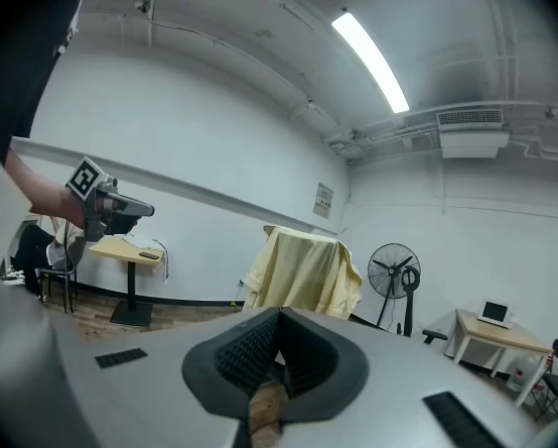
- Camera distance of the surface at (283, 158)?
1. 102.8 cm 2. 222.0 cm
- 2.
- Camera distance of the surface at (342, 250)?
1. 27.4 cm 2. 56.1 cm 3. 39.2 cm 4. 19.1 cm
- 2.
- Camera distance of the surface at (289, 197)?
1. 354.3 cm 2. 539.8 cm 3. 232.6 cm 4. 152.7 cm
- 3.
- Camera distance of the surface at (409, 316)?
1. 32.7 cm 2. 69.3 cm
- 2.
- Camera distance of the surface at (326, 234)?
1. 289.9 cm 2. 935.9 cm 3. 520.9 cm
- 1.
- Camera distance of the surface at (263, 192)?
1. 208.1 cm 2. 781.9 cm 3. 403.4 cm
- 1.
